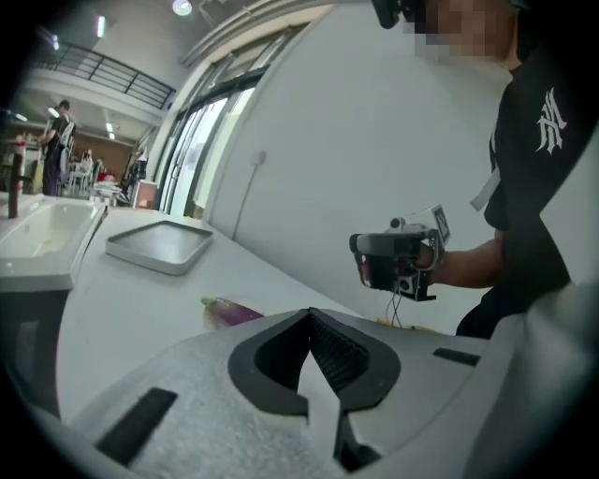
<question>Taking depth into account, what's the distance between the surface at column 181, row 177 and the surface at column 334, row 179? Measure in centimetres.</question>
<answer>Looks like 245.5cm.</answer>
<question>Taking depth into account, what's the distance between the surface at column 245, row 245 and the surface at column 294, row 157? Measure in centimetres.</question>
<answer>Looks like 60.2cm.</answer>
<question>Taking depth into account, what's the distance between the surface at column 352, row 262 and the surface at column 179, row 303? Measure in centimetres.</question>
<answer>Looks like 66.6cm.</answer>
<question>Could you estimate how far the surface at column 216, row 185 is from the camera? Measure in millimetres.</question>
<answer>Approximately 921mm.</answer>
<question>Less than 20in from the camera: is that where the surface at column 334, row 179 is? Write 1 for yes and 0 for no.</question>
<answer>0</answer>
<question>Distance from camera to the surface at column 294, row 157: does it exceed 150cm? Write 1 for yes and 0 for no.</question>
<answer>0</answer>
